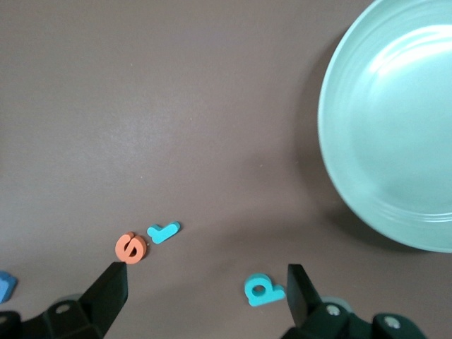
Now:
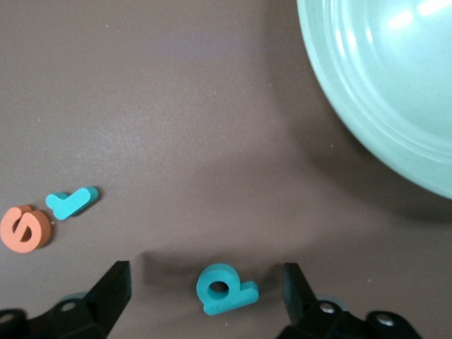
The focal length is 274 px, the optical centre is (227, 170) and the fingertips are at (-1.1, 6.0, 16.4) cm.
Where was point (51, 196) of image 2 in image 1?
[151, 228]
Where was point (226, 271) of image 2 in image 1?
[263, 278]
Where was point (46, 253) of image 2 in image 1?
[145, 264]
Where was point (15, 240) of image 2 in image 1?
[125, 255]
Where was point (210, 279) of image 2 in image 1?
[253, 283]
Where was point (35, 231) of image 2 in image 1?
[139, 250]
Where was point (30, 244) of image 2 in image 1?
[135, 258]
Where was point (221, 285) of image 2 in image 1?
[260, 287]
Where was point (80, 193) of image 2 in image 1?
[171, 227]
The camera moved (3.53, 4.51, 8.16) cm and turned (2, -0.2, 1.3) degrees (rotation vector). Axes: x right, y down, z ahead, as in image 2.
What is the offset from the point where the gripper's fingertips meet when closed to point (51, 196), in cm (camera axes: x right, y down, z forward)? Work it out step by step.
In image 1: (151, 228)
Lens distortion: small
Without the rotation = (151, 228) rotated by (-2, 0.2, -1.3) degrees = (153, 240)
Shift in x = 153 - 51 = 102 px
Pixels from centre = 153 - 227 = -74 px
Depth = (focal length * move right - pixels from centre * move ahead) / shift = (274 * 3.53 - (-74) * 8.16) / 102 = (967.22 - (-603.84)) / 102 = 1571.06 / 102 = 15.4 cm
Right of the camera = (x - centre x) * depth / focal length = (51 - 227) * 15.4 / 274 = -9.9 cm
Down from the camera = (y - centre y) * depth / focal length = (196 - 170) * 15.4 / 274 = 1.5 cm
From the fingertips = (right, down, depth) - fingertips = (-9.9, 1.5, 15.4) - (-1.1, 6.0, 16.4) = (-8.8, -4.5, -1.0) cm
Between the fingers? no
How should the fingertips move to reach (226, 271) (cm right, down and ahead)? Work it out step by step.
In image 1: (263, 278)
Lens distortion: small
Without the rotation = (263, 278) rotated by (-2, 0.2, -1.3) degrees = (267, 288)
Shift in x = 267 - 226 = 41 px
Pixels from centre = 267 - 227 = 40 px
Depth = (focal length * move right - pixels from centre * move ahead) / shift = (274 * 3.53 - 40 * 8.16) / 41 = (967.22 - 326.4) / 41 = 640.82 / 41 = 15.6 cm
Right of the camera = (x - centre x) * depth / focal length = (226 - 227) * 15.6 / 274 = -0.1 cm
Down from the camera = (y - centre y) * depth / focal length = (271 - 170) * 15.6 / 274 = 5.8 cm
From the fingertips = (right, down, depth) - fingertips = (-0.1, 5.8, 15.6) - (-1.1, 6.0, 16.4) = (1.0, -0.2, -0.8) cm
Between the fingers? yes
